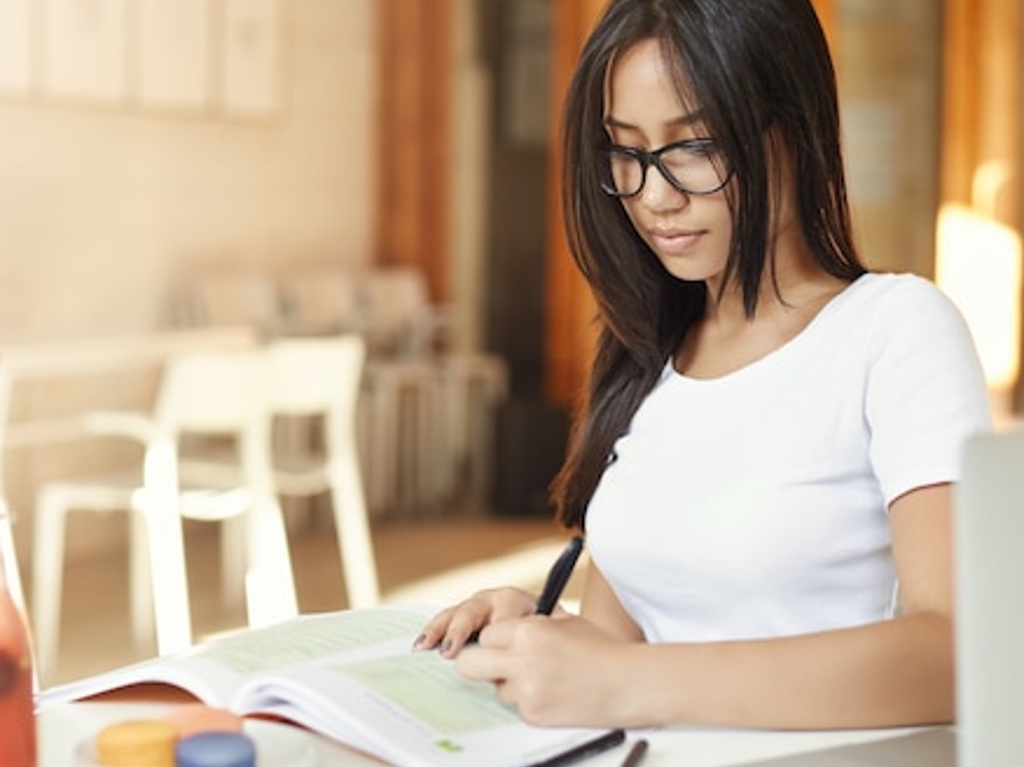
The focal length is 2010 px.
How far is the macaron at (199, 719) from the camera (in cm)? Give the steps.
Endpoints: (168, 723), (239, 716)
Real span ~ 4.7 cm
Span in the image = sqrt((239 - 168)**2 + (723 - 716)**2) = 71 px
Depth = focal length * real span / span in the image = 2010 * 4.7 / 71 = 133.1 cm
